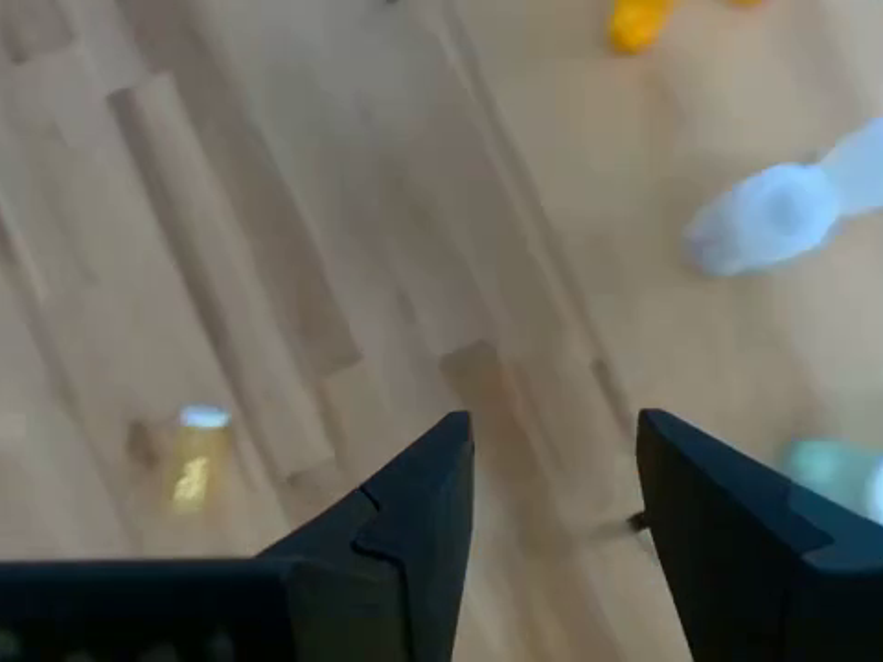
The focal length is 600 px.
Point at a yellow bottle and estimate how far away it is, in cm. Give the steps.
Pixel: (205, 422)
Edge pixels: (175, 456), (221, 461)
Size in pixels = sqrt((221 - 175)^2 + (461 - 456)^2) = 46 px
True size ≈ 2.9 cm
Depth = focal length * true size / size in pixels = 600 * 2.9 / 46 = 37.8 cm
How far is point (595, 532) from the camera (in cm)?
40.3
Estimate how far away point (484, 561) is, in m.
0.396
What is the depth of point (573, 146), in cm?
26.1
